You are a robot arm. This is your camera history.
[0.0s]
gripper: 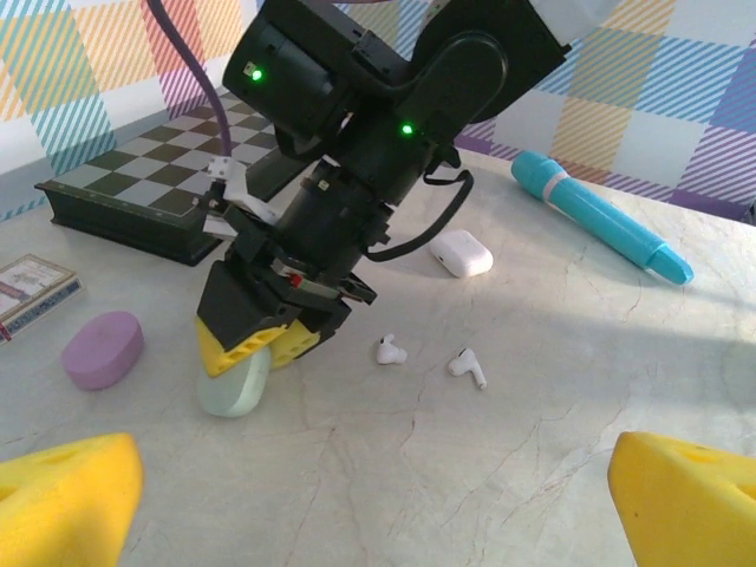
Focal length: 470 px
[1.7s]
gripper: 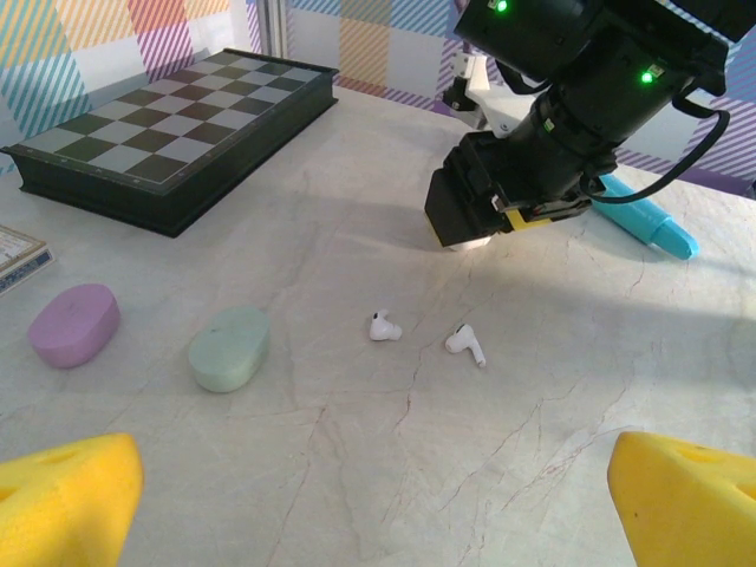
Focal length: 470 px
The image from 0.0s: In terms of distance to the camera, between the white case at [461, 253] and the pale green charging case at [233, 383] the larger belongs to the white case.
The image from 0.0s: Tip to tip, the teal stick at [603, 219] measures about 0.23 meters.
